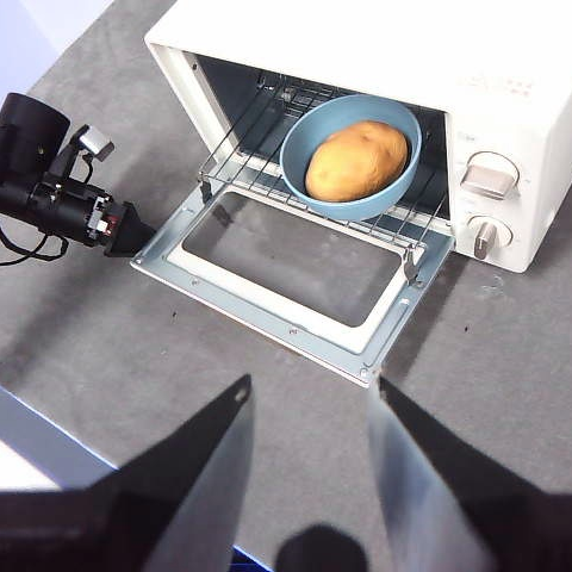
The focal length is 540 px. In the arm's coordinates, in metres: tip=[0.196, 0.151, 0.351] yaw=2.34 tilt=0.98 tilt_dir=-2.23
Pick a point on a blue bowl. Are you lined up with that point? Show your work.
Blue bowl: pixel (333, 116)
Where the gripper would land if lowered straight down: (396, 564)
Offset right in the image ≈ -0.021 m
Offset up in the image ≈ 0.329 m
Image right, in the arm's axes = (cos(yaw), sin(yaw)) = (cos(2.34), sin(2.34)) = (-0.696, 0.718)
Image up, in the arm's axes = (-sin(yaw), cos(yaw)) = (-0.718, -0.696)
Move = offset right · image right + offset up · image up = -0.021 · (-0.696, 0.718) + 0.329 · (-0.718, -0.696) = (-0.222, -0.244) m
Goal = tip + move = (0.196, 0.151) + (-0.222, -0.244) = (-0.026, -0.093) m
Length of the move = √((-0.222)² + (-0.244)²) = 0.330 m
Lined up (within 0.02 m)? 0.330 ≥ 0.02, so no
